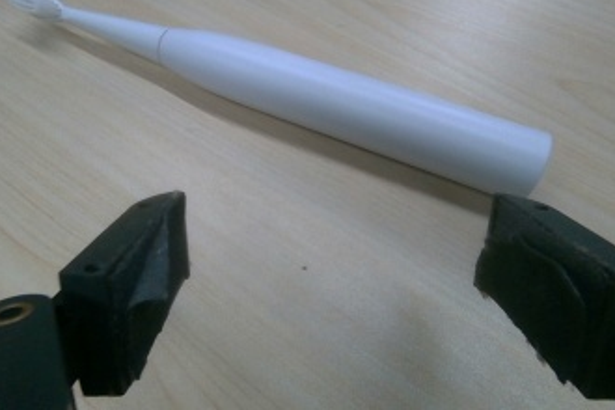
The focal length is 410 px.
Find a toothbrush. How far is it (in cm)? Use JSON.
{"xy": [479, 150], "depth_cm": 13.8}
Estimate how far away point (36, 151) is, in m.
0.162
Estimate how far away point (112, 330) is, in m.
0.064
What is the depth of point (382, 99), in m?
0.146
